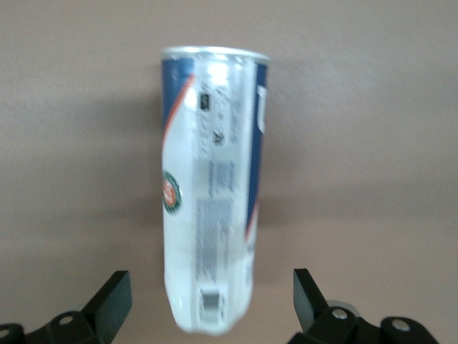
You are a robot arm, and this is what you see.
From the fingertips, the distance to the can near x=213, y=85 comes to eleven centimetres.
